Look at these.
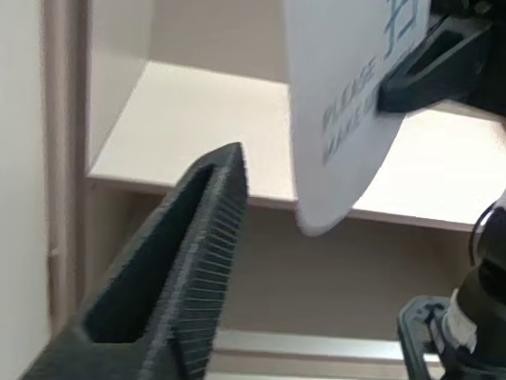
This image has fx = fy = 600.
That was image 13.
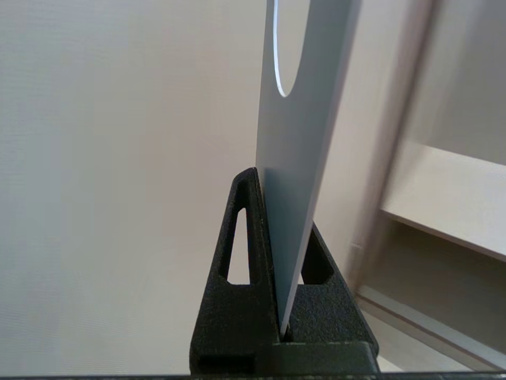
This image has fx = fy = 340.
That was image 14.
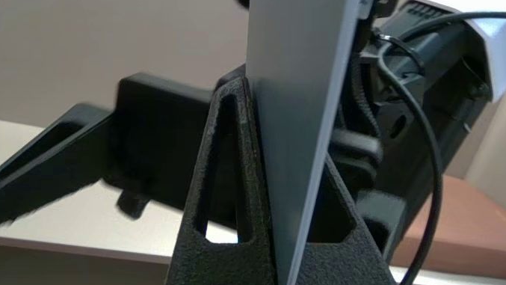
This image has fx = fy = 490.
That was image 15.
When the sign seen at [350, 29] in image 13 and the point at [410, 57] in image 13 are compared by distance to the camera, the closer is the sign seen at [350, 29] in image 13.
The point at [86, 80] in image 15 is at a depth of 112.6cm.
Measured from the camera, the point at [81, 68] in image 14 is 18.5cm away.
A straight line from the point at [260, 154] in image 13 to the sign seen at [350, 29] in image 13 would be 87.3cm long.
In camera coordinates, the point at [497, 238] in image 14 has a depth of 82.2cm.
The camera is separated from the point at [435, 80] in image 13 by 19.7cm.
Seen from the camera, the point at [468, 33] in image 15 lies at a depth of 38.5cm.
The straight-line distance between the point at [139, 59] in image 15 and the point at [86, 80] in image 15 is 13.7cm.
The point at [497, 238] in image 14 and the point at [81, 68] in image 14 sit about 93.1cm from each other.
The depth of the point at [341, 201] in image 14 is 66.4cm.
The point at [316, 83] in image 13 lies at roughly 14.5cm from the camera.
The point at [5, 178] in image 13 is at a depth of 68.0cm.
